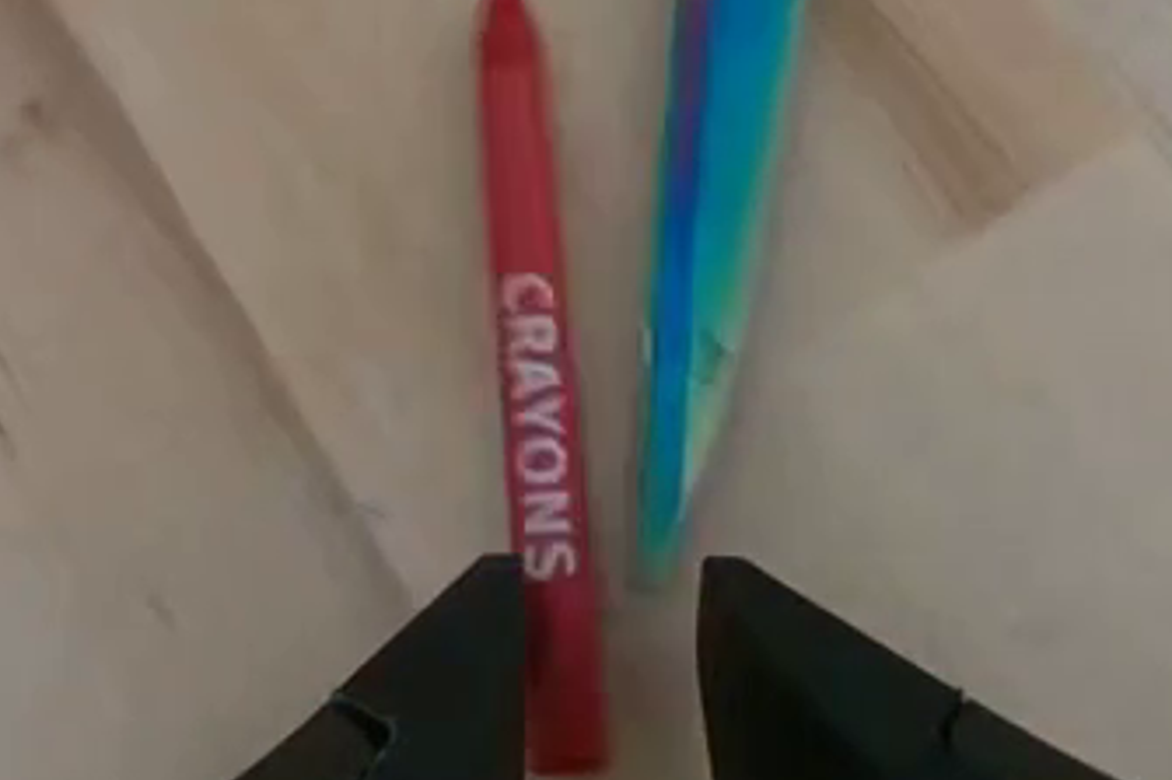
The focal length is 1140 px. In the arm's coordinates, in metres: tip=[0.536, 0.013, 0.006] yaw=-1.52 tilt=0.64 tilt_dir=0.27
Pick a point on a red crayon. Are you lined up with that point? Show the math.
Red crayon: pixel (533, 435)
Going straight down, the gripper lands at: (625, 605)
Error right in the image ≈ -0.008 m
Error up in the image ≈ 0.017 m
Image right, in the arm's axes = (cos(yaw), sin(yaw)) = (cos(-1.52), sin(-1.52)) = (0.051, -0.999)
Image up, in the arm's axes = (-sin(yaw), cos(yaw)) = (0.999, 0.051)
Move = error right × image right + error up × image up = -0.008 × (0.051, -0.999) + 0.017 × (0.999, 0.051) = (0.017, 0.009) m
Goal = tip + move = (0.536, 0.013) + (0.017, 0.009) = (0.553, 0.022) m
Distance to move = √(0.017² + 0.009²) = 0.019 m
Lined up (within 0.02 m)? 0.019 < 0.02, so yes
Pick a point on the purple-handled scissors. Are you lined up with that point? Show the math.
Purple-handled scissors: pixel (729, 155)
Going straight down, the gripper lands at: (625, 605)
Error right in the image ≈ 0.012 m
Error up in the image ≈ 0.045 m
Image right, in the arm's axes = (cos(yaw), sin(yaw)) = (cos(-1.52), sin(-1.52)) = (0.051, -0.999)
Image up, in the arm's axes = (-sin(yaw), cos(yaw)) = (0.999, 0.051)
Move = error right × image right + error up × image up = 0.012 × (0.051, -0.999) + 0.045 × (0.999, 0.051) = (0.046, -0.010) m
Goal = tip + move = (0.536, 0.013) + (0.046, -0.010) = (0.582, 0.003) m
Distance to move = √(0.046² + (-0.010)²) = 0.047 m
Lined up (within 0.02 m)? 0.047 ≥ 0.02, so no
